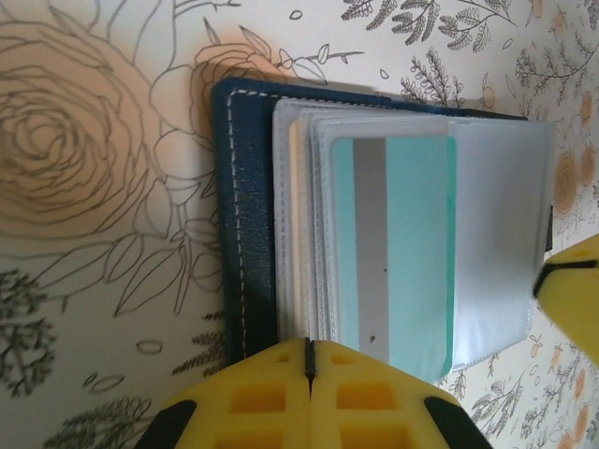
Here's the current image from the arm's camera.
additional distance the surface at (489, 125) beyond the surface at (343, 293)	4cm
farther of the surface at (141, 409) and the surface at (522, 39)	the surface at (522, 39)
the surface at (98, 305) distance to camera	7cm
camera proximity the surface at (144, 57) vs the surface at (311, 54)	the surface at (144, 57)
